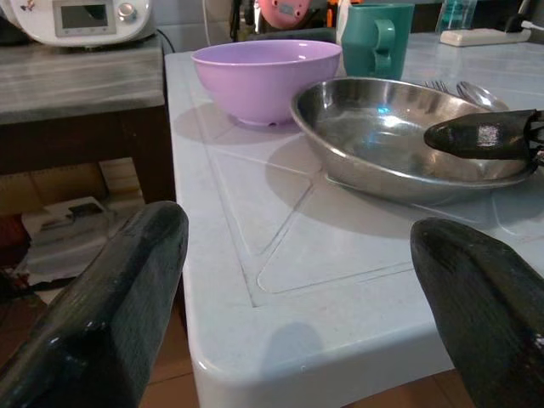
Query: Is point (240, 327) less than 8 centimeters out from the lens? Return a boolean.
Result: false
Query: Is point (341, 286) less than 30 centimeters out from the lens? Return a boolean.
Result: true
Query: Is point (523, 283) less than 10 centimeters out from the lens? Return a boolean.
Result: true
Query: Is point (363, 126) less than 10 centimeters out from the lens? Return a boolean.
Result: false
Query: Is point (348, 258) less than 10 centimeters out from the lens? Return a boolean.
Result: false
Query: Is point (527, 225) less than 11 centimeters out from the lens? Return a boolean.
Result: false
